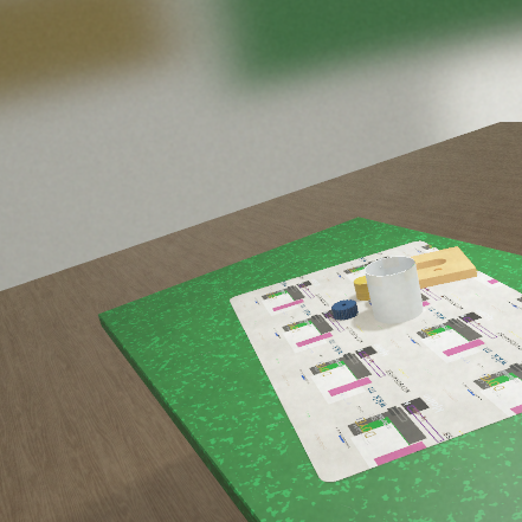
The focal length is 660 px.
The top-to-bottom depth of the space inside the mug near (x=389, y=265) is 0.073 metres.
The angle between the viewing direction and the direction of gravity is 72 degrees.
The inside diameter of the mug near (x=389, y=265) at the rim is 0.073 metres.
